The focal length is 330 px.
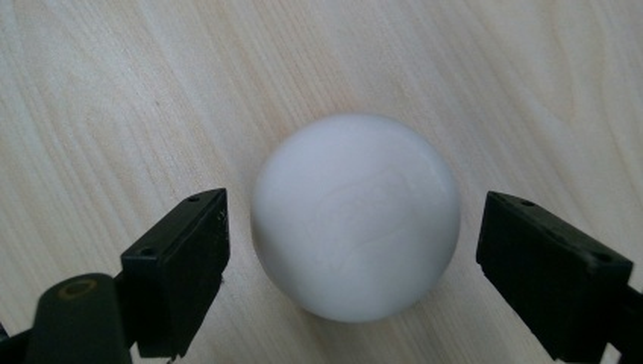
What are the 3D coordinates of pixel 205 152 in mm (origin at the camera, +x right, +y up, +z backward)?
(-45, 11, -129)

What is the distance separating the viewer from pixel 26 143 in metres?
0.127

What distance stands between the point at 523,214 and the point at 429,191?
2.6 centimetres

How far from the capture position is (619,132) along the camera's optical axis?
0.438ft

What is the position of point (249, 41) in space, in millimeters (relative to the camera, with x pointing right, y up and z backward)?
(-28, 54, -128)

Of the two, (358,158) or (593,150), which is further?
(593,150)

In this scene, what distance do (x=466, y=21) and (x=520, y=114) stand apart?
4.3cm

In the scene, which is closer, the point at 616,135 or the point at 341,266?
the point at 341,266

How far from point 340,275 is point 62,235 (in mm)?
112

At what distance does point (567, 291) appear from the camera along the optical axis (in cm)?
6.4

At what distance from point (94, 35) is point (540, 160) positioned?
183 millimetres

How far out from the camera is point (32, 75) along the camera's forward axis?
0.412 feet

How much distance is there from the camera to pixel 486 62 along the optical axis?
0.131 metres

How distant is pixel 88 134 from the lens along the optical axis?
12.7 centimetres

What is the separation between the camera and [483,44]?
130 millimetres

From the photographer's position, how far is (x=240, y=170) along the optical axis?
13.0 cm

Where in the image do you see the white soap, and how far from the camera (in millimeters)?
(355, 216), 97 millimeters
